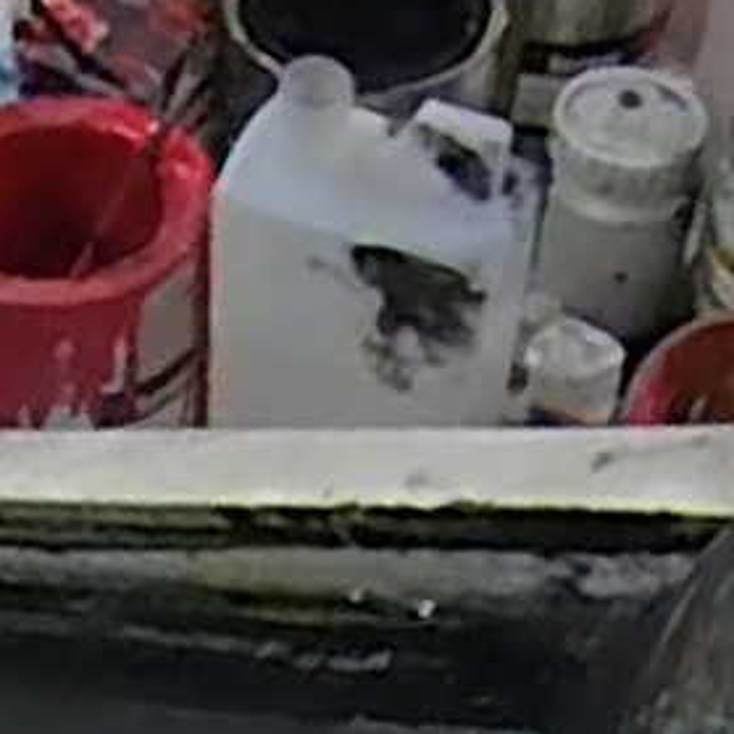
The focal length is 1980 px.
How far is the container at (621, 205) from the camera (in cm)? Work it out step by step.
Opposite edges: (669, 68), (622, 344)
Actual span ≈ 11.6 cm
Apparent span = √((669 - 622)² + (344 - 68)²) = 280 px
Depth = focal length · actual span / apparent span = 1980 · 11.6 / 280 = 82.0 cm
